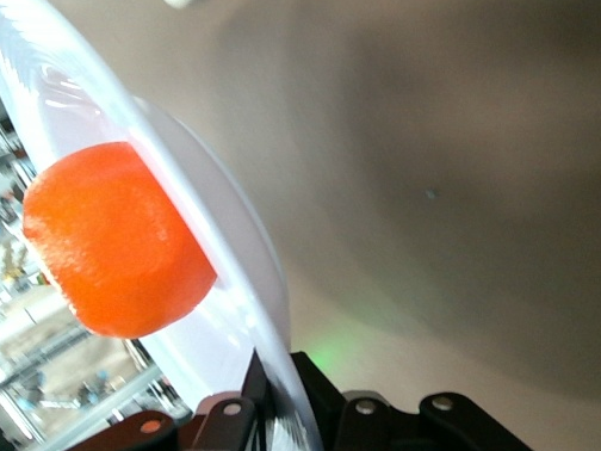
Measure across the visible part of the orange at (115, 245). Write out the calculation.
Physical size ≈ 6.4 cm
Endpoints: (62, 160), (165, 325)
Apparent size = sqrt((165 - 62)^2 + (325 - 160)^2) = 195 px
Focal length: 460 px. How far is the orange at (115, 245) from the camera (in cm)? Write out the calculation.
Depth = focal length * physical size / apparent size = 460 * 6.4 / 195 = 15.1 cm
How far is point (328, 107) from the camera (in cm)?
24.6
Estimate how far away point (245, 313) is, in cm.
11.8
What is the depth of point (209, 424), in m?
0.11
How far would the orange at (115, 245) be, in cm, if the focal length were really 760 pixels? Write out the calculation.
Depth = focal length * physical size / apparent size = 760 * 6.4 / 195 = 24.9 cm
